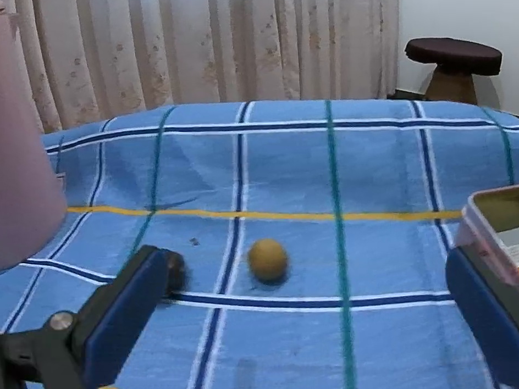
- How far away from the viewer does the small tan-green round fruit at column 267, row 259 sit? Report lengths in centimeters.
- 20.1 centimeters.
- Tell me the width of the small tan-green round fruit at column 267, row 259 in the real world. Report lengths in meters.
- Maybe 0.025 meters.
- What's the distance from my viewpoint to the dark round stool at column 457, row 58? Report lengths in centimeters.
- Roughly 169.3 centimeters.
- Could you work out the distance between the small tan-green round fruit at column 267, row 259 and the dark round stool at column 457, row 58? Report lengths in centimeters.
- My estimate is 182.8 centimeters.
